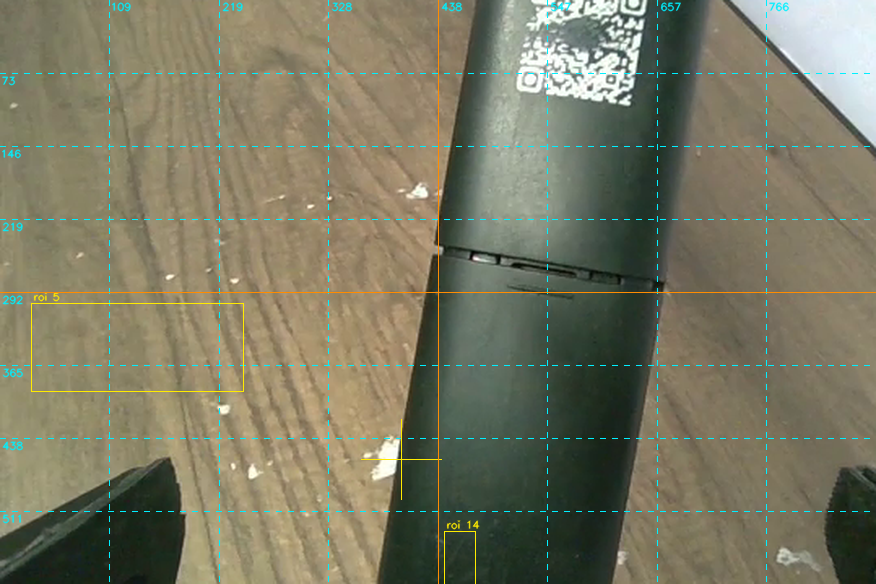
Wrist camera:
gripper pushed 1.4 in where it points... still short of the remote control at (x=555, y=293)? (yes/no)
No.
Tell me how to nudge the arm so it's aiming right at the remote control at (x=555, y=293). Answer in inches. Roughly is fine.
0 in right, then 1 in up.
